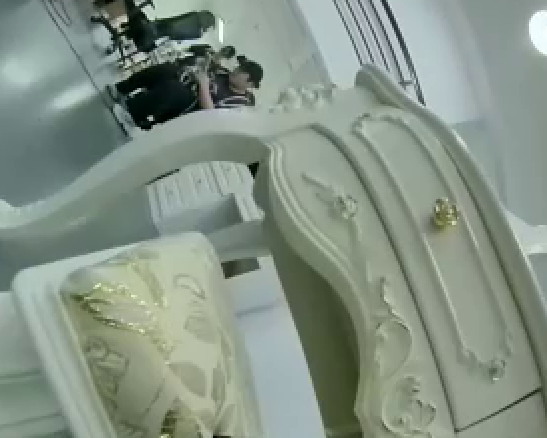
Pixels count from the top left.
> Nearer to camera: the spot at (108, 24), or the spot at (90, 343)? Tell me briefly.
the spot at (90, 343)
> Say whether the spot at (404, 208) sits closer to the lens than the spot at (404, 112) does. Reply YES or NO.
YES.
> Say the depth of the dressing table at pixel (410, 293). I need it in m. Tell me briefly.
Somewhere near 0.314 m.
